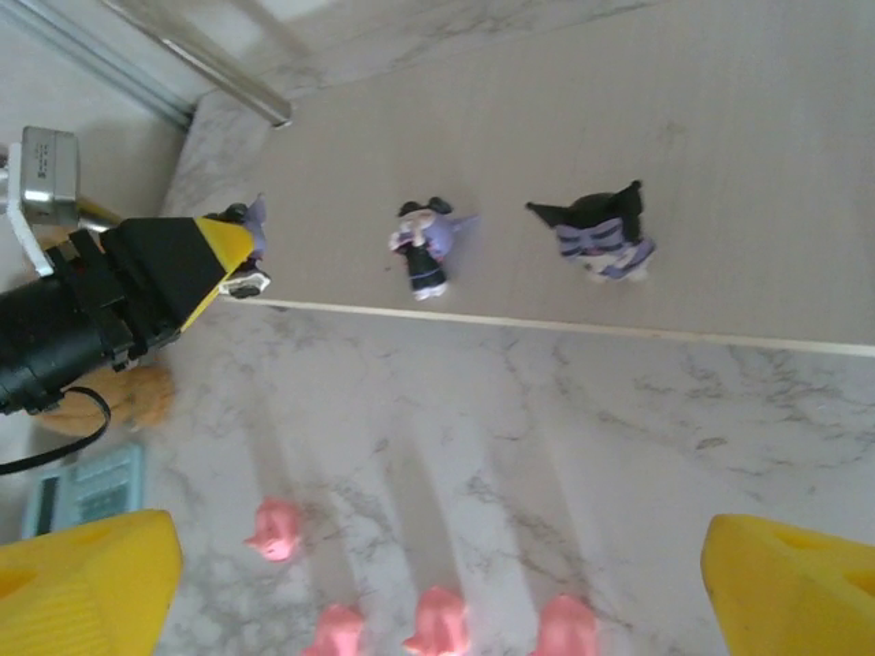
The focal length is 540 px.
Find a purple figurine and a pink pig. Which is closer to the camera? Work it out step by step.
Purple figurine: pixel (424, 238), depth ≈ 31.3 cm
Pink pig: pixel (275, 539), depth ≈ 40.9 cm
Comparison: 31.3 < 40.9
Closer to the camera: purple figurine
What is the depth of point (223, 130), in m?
0.699
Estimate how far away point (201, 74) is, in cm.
43.5
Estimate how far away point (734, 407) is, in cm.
28.6
